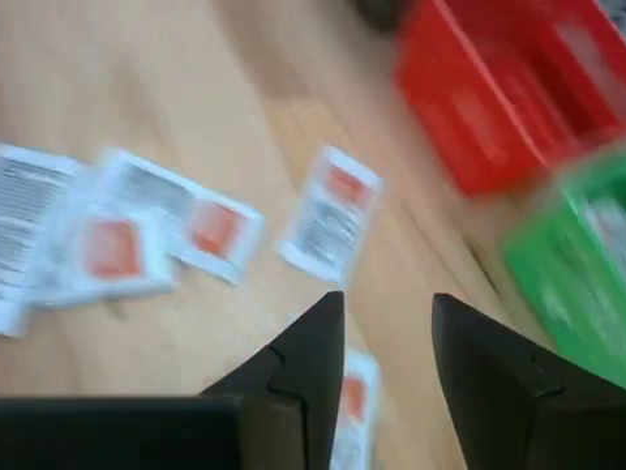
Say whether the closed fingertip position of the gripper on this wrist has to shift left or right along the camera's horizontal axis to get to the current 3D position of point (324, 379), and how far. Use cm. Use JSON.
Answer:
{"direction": "left", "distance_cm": 1.8}

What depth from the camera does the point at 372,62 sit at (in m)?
0.242

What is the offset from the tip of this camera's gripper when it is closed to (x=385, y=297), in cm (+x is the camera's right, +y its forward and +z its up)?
(1.2, 7.5, -0.8)

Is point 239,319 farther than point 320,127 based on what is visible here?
No

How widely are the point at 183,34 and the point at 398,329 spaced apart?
0.549 feet

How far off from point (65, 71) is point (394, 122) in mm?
152

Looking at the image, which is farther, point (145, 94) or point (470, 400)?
point (145, 94)

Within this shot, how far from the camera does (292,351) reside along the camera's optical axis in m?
0.073

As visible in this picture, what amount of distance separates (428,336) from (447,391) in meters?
0.096

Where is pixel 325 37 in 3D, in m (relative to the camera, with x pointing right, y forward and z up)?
(0.007, 0.237, 0.111)

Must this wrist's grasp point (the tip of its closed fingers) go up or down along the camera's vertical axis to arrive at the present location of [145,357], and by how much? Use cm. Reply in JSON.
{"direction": "down", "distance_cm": 2.1}

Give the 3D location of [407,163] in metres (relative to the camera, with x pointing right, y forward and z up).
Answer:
(0.050, 0.220, 0.037)

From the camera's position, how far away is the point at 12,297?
0.138 m

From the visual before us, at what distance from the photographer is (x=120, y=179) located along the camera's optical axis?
165mm

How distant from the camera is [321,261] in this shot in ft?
0.590

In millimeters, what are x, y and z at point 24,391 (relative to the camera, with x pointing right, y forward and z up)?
(-84, 130, -46)

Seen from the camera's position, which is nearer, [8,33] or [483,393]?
[483,393]

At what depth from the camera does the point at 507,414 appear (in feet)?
0.208

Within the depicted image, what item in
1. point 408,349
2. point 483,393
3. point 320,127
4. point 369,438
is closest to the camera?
point 483,393

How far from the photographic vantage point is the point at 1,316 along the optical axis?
136 millimetres

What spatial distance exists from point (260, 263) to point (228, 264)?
0.040 feet

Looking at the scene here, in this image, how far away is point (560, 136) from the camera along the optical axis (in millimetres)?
275

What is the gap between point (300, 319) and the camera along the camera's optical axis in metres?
0.090

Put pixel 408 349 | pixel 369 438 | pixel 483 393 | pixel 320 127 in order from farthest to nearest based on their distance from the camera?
pixel 320 127
pixel 408 349
pixel 369 438
pixel 483 393

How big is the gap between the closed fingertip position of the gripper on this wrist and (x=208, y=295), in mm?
77

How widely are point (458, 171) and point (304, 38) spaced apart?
4.33 inches
